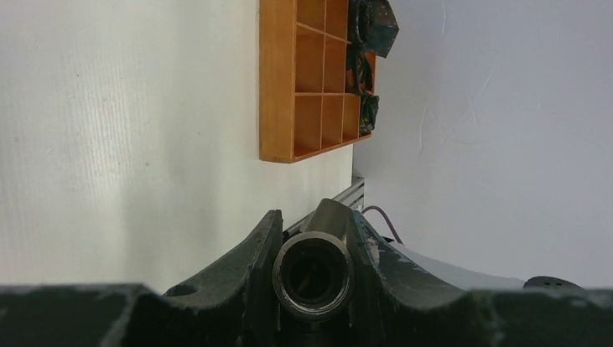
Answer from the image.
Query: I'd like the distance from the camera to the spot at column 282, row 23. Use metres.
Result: About 0.432 m.
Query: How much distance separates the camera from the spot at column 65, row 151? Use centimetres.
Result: About 26.3 cm from the camera.
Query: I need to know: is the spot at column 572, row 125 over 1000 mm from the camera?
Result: nope
